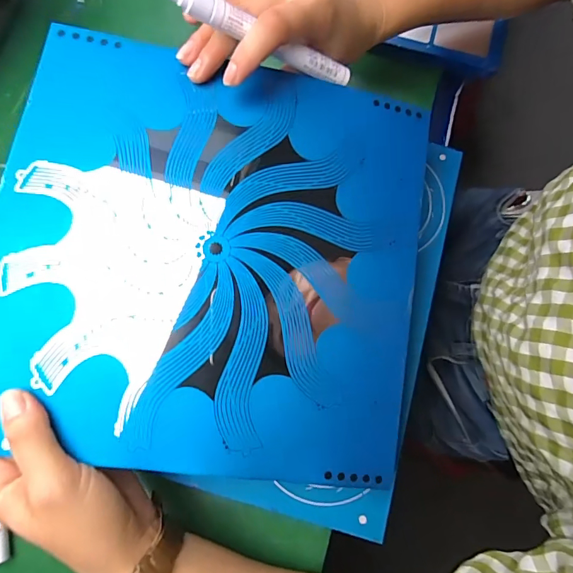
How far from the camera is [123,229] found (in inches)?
10.00

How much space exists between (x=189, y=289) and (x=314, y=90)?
157 millimetres

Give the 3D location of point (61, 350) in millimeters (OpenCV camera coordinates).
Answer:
(-125, 36, 240)

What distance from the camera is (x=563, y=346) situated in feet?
0.767

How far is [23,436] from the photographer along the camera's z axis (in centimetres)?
21.8

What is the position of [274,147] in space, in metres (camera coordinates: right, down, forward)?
(-0.007, -0.090, 0.272)

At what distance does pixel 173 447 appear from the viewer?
0.240 metres

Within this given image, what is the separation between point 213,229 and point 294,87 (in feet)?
0.368

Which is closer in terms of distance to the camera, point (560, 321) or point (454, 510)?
point (560, 321)

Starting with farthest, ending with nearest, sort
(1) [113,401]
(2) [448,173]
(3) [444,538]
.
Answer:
(3) [444,538] → (2) [448,173] → (1) [113,401]

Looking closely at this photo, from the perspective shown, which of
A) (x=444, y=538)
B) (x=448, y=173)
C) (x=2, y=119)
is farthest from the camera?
(x=444, y=538)

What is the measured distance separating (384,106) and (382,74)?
12.6 centimetres

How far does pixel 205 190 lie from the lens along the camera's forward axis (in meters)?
0.263

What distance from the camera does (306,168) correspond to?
273mm

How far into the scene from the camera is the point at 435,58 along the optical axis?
38.1cm

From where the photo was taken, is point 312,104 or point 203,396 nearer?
point 203,396

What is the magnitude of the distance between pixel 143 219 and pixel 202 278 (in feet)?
0.165

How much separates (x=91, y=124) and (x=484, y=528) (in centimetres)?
68.0

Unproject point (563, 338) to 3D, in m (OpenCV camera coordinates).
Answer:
(0.162, 0.030, 0.236)

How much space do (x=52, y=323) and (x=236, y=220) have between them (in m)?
0.119

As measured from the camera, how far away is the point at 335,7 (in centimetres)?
25.9

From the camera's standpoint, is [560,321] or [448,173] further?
[448,173]

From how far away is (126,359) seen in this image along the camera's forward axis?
0.243 m
